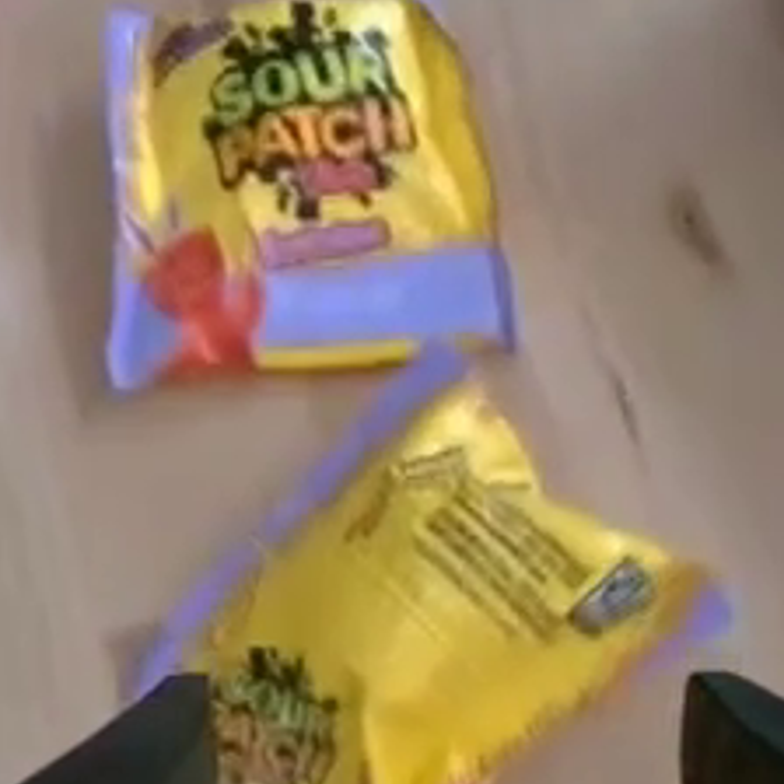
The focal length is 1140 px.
Q1. If the yellow Sour Patch packet at (302, 187) were knocked directly away from the yellow candy packet at (428, 614), would it slide toward the right or left edge of the picture?
A1. left

Q2. A graduated filter darkens the photo progressively toward its top edge. Which of the yellow Sour Patch packet at (302, 187) or the yellow candy packet at (428, 614) gets darkened more?
A2. the yellow Sour Patch packet

Q3. Is pulling the yellow Sour Patch packet at (302, 187) to the right in the photo a way to move it away from the yellow candy packet at (428, 614)?
A3. no

